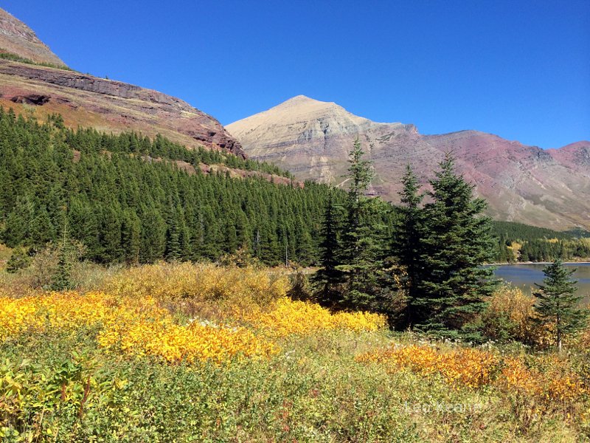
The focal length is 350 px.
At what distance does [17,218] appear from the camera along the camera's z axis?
44.1m

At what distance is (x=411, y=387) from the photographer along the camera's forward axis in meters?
6.96

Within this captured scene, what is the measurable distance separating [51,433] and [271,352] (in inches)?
220

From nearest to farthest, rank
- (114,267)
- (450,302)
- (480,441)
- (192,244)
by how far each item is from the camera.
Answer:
(480,441) < (450,302) < (114,267) < (192,244)

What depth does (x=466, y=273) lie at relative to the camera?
1766 centimetres

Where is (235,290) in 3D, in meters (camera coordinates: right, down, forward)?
(-2.88, 3.34, 17.03)

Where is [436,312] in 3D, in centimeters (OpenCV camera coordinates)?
(729, 470, 1816)

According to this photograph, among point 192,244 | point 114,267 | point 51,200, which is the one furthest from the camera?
point 192,244

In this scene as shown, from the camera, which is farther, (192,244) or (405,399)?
(192,244)

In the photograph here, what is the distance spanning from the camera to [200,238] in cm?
6756

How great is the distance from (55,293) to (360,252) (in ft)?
48.7

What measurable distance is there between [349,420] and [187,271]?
1384 centimetres

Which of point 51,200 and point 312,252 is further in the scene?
point 312,252

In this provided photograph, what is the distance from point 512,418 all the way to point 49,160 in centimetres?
7643

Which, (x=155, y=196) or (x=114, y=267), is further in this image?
(x=155, y=196)

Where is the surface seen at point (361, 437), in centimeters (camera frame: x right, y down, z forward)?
(95, 308, 502)

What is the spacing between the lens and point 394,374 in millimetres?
7840

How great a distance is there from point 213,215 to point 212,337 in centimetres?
6897

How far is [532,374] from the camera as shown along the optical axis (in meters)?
8.91

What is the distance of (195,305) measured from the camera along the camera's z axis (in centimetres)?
1527

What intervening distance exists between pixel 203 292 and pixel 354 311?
8311 millimetres

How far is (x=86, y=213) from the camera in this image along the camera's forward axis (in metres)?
54.0

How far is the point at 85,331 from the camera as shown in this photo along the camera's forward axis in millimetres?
8523
